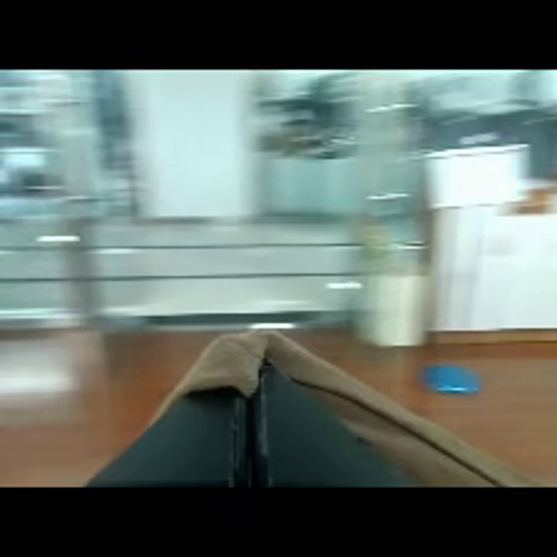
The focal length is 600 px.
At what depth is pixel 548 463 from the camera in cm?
111.7

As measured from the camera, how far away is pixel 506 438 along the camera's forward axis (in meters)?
1.20

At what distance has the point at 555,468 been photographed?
3.631ft
